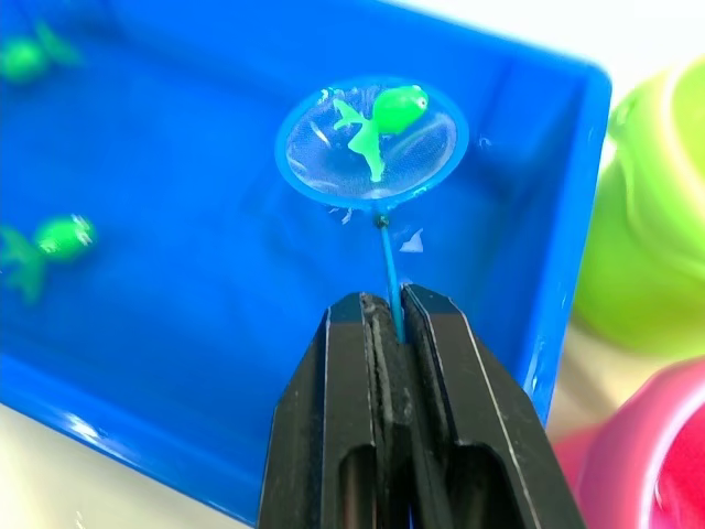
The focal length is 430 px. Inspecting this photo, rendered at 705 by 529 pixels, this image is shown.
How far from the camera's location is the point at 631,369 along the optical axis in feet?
0.641

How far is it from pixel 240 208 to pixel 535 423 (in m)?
0.177

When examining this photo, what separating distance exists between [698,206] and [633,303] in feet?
0.176

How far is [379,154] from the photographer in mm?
167

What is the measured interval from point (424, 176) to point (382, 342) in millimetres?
99

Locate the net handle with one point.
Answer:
(388, 266)

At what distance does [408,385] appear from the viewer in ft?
0.219

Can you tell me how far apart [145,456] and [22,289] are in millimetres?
122

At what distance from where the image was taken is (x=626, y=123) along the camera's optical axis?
15.3 centimetres

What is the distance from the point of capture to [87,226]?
0.194 m

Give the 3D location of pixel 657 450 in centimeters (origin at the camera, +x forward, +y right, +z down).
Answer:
(10.3, 7.4, 4.6)

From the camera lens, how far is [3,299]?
0.577 ft

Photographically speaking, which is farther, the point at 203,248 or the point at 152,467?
the point at 203,248

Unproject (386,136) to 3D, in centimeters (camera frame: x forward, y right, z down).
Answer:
(16.9, 1.3, -5.0)

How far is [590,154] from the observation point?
6.40 inches

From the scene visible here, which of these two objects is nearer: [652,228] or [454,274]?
[652,228]

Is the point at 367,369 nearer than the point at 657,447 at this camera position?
Yes

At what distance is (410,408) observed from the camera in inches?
2.49
